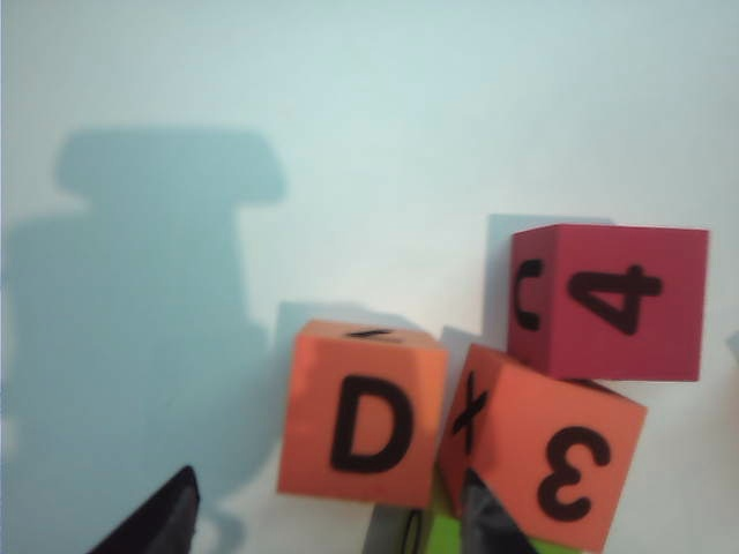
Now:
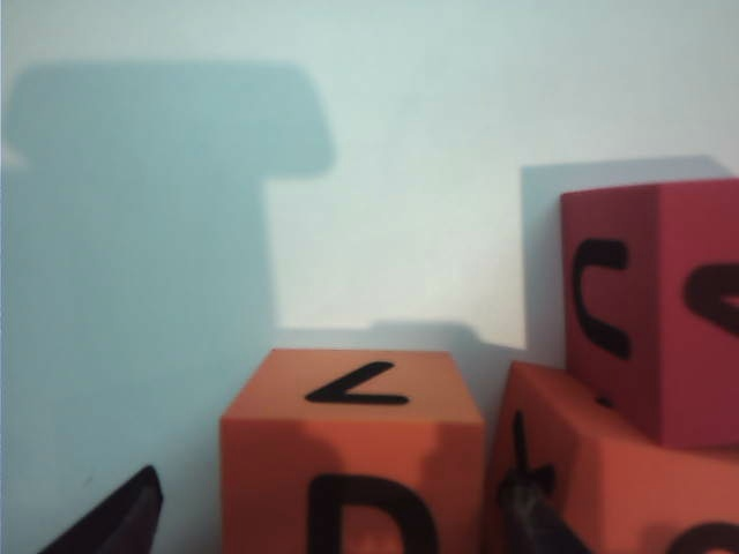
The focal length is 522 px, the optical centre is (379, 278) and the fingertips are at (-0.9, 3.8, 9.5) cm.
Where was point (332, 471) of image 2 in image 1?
[356, 373]
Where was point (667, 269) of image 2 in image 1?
[559, 273]
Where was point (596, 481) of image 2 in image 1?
[509, 393]
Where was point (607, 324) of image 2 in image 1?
[529, 312]
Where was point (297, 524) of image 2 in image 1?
[332, 404]
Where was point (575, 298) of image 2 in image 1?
[514, 300]
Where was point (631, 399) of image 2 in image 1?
[537, 354]
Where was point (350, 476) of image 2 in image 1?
[366, 377]
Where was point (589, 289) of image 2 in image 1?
[522, 293]
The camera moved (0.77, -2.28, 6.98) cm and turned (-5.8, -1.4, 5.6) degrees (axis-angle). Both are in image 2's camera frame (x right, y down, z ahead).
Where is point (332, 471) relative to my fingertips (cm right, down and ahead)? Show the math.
Same point in image 1: (356, 373)
Lens distortion: small
Corrected for the turn = (356, 373) rotated by (5.8, 1.4, -5.6) degrees = (376, 320)
Parallax in y = 320 - 471 = -151 px
Pixels from centre = 320 - 278 = 42 px
Depth = (focal length · move down - pixels from centre · move ahead) / parallax = (522 · (-2.28) - 42 · 6.98) / (-151) = (-1190.16 - 293.16) / (-151) = -1483.32 / (-151) = 9.8 cm
Right of the camera = (x - centre x) · depth / focal length = (332 - 379) · 9.8 / 522 = -0.9 cm
Down from the camera = (y - centre y) · depth / focal length = (471 - 278) · 9.8 / 522 = 3.6 cm
From the fingertips = (right, down, depth) - fingertips = (-0.9, 3.6, 9.8) - (-0.9, 3.8, 9.5) = (0.0, -0.2, 0.3) cm
Between the fingers? yes
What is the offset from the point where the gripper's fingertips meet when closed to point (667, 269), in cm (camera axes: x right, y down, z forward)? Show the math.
Same point in image 1: (559, 273)
Lens distortion: small
Corrected for the turn = (559, 273) rotated by (5.8, 1.4, -5.6) degrees = (571, 201)
Parallax in x = 571 - 667 = -96 px
Pixels from centre = 571 - 379 = 192 px
Depth = (focal length · move right - pixels from centre · move ahead) / parallax = (522 · 0.77 - 192 · 6.98) / (-96) = (401.94 - 1340.16) / (-96) = -938.22 / (-96) = 9.8 cm
Right of the camera = (x - centre x) · depth / focal length = (667 - 379) · 9.8 / 522 = 5.4 cm
Down from the camera = (y - centre y) · depth / focal length = (269 - 278) · 9.8 / 522 = -0.2 cm
From the fingertips = (right, down, depth) - fingertips = (5.4, -0.2, 9.8) - (-0.9, 3.8, 9.5) = (6.3, -4.0, 0.3) cm
Between the fingers? no
